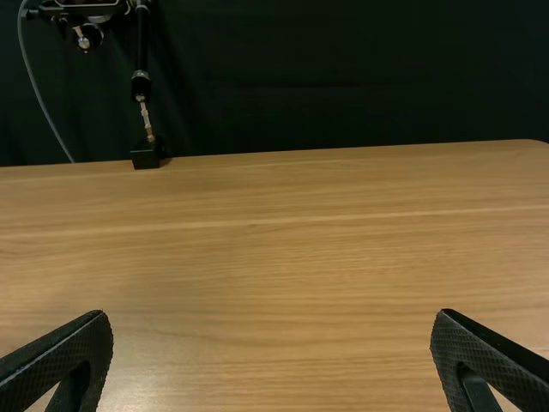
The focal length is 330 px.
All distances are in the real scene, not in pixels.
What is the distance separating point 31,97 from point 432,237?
2.552 feet

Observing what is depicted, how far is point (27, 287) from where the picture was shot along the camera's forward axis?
342mm

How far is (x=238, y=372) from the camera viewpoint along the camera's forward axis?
0.811 ft

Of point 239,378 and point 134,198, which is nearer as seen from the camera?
point 239,378

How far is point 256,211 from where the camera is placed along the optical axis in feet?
1.442

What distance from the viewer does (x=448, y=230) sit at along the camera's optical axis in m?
0.381

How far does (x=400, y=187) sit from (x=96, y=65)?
597 mm

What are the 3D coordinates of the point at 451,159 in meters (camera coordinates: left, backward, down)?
(-0.299, -0.542, -0.079)

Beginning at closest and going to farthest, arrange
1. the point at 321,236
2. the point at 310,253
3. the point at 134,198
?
the point at 310,253 → the point at 321,236 → the point at 134,198

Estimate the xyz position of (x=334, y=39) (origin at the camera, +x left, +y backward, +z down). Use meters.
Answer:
(-0.119, -0.604, -0.308)

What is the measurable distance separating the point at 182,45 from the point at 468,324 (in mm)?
670

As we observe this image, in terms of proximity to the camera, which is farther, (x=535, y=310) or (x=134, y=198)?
(x=134, y=198)

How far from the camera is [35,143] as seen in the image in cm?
72.6

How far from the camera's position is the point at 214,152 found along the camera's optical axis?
733 mm

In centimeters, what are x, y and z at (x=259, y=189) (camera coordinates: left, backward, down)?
(1.4, -49.1, -2.7)

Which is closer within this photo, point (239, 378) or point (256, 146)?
point (239, 378)

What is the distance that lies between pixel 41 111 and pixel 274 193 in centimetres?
55.6

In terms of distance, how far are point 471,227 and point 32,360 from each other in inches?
16.71

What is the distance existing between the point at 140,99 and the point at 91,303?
381 mm

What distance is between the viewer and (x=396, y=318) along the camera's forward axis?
0.281 meters

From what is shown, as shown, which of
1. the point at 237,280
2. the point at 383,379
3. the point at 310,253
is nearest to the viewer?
the point at 383,379

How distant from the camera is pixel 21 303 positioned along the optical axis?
322 mm

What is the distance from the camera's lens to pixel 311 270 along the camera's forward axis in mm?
338
